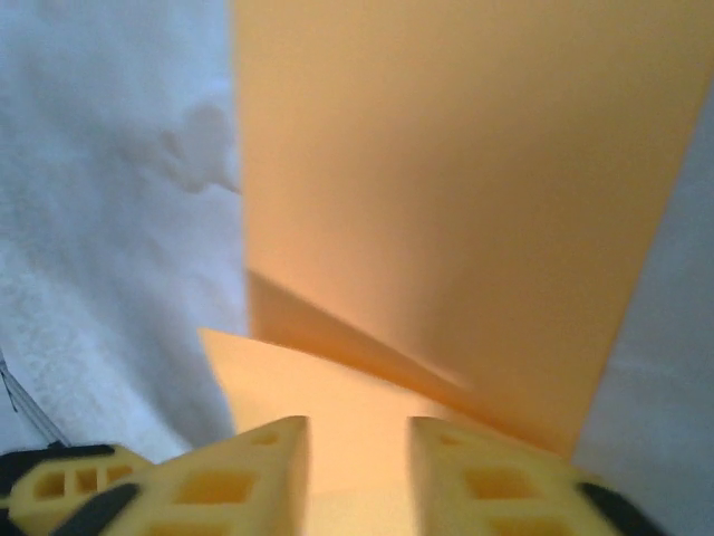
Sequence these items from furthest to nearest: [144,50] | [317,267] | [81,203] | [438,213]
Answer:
[81,203], [144,50], [317,267], [438,213]

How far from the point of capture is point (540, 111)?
0.071 meters

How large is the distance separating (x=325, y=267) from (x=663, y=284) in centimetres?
7.3

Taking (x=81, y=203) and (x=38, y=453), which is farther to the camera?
(x=81, y=203)

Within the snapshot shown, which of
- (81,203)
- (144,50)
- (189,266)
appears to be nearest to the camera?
(144,50)

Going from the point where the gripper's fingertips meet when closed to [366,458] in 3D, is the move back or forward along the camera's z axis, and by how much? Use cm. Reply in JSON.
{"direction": "forward", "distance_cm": 3.3}

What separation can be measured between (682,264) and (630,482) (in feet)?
0.137

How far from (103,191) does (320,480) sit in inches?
6.04

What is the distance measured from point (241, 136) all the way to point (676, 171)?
3.95 inches

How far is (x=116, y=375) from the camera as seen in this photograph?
0.852 ft

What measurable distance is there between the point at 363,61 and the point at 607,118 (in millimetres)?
48

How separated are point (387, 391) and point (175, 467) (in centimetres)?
5.7

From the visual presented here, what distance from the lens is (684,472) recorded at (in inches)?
2.85

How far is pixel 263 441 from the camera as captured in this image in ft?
0.260

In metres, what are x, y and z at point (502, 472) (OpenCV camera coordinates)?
(0.024, 0.033, 0.071)

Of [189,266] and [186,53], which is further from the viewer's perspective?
[189,266]

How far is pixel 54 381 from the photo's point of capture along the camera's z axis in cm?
38.2

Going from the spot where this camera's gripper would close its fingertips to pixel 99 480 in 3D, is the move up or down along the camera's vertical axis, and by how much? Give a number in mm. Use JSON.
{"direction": "down", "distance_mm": 48}

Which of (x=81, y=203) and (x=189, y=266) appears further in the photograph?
(x=81, y=203)

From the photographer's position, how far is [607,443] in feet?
0.260

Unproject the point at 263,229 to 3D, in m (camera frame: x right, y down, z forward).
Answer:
(-0.027, -0.012, 0.126)

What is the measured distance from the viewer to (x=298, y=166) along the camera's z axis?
110 mm

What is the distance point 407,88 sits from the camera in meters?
0.085

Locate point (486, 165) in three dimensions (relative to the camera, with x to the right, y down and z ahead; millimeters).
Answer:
(23, -19, 79)

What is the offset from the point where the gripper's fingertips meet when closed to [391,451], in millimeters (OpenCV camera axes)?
(9, 13, 25)

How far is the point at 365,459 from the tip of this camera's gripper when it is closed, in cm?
3.8

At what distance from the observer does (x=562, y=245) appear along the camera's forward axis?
0.074m
